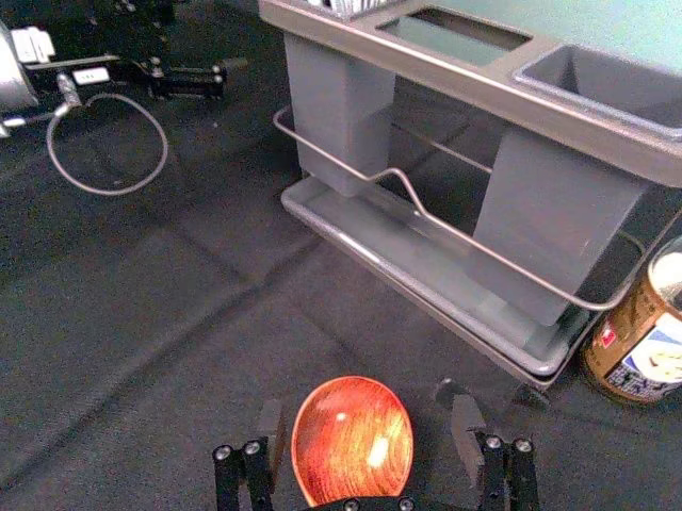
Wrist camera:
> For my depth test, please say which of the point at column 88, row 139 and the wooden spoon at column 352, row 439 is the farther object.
point at column 88, row 139
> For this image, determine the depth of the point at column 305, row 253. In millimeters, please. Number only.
329
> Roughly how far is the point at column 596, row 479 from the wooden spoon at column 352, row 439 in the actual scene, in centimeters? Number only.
13.2
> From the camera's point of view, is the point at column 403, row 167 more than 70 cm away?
No.
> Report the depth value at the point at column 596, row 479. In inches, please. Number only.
8.7
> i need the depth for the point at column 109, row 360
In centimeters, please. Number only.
27.1
